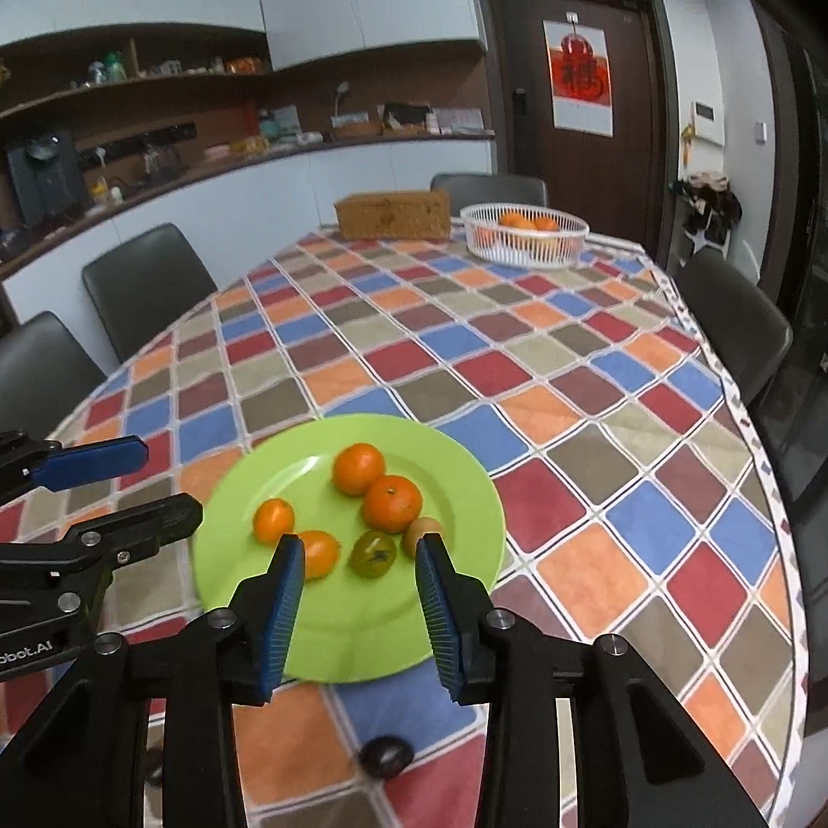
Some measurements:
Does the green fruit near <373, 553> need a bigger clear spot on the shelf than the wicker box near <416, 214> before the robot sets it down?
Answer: no
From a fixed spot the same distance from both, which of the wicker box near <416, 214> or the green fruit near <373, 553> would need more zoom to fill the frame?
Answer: the green fruit
